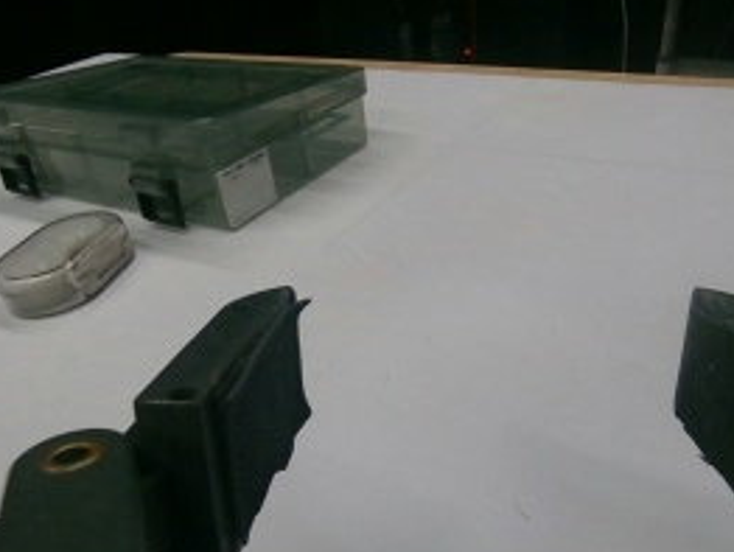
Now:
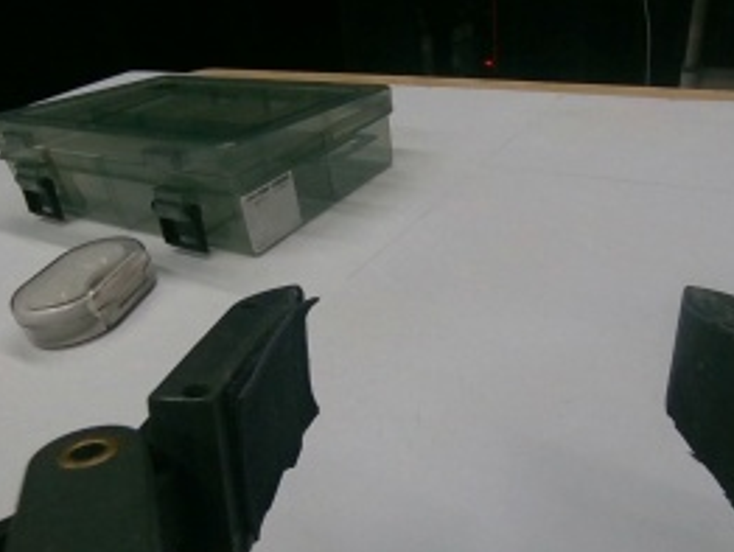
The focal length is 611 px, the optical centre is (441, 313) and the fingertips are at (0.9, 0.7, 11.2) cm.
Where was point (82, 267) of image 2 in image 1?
[61, 240]
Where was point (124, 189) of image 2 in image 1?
[101, 165]
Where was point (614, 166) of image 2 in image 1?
[582, 147]
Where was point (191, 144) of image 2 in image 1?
[168, 120]
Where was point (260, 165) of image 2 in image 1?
[236, 142]
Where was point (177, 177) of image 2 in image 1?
[154, 153]
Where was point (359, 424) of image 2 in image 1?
[341, 407]
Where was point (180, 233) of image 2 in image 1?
[157, 208]
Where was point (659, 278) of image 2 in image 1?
[640, 259]
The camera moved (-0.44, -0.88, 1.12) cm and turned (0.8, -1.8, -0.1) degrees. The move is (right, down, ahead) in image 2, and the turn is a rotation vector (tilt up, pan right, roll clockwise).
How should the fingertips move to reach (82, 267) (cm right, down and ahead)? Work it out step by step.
In image 1: (61, 240)
Lens distortion: small
Without the rotation = (61, 240) rotated by (-0.8, 1.8, 0.1) degrees = (88, 249)
Parallax in y = 249 - 267 = -18 px
Pixels from centre = 249 - 313 = -64 px
Depth = (focal length · move down - pixels from centre · move ahead) / parallax = (611 · (-0.88) - (-64) · 1.12) / (-18) = (-537.68 - (-71.68)) / (-18) = -466 / (-18) = 25.9 cm
Right of the camera = (x - centre x) · depth / focal length = (82 - 441) · 25.9 / 611 = -15.2 cm
Down from the camera = (y - centre y) · depth / focal length = (267 - 313) · 25.9 / 611 = -1.9 cm
From the fingertips = (right, down, depth) - fingertips = (-15.2, -1.9, 25.9) - (0.9, 0.7, 11.2) = (-16.1, -2.6, 14.7) cm
Between the fingers? no
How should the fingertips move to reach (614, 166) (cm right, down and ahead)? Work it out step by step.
In image 1: (582, 147)
Lens distortion: small, but there's too little parallax to triangulate reliably
Estimated depth ≈ 34.3 cm
Right of the camera = (x - centre x) · depth / focal length = (614 - 441) · 34.3 / 611 = 9.7 cm
Down from the camera = (y - centre y) · depth / focal length = (166 - 313) · 34.3 / 611 = -8.3 cm
From the fingertips = (right, down, depth) - fingertips = (9.7, -8.3, 34.3) - (0.9, 0.7, 11.2) = (8.8, -9.0, 23.1) cm
Between the fingers? no
